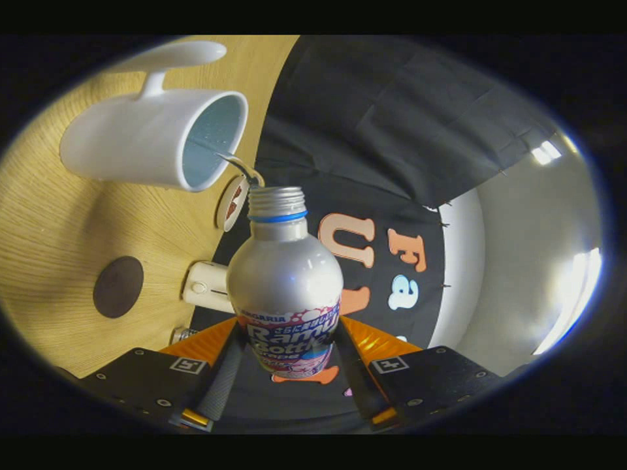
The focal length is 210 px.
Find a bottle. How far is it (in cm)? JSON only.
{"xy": [283, 271], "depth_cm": 9.5}
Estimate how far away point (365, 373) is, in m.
0.071
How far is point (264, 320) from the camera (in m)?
0.100
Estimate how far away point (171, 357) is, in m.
0.072
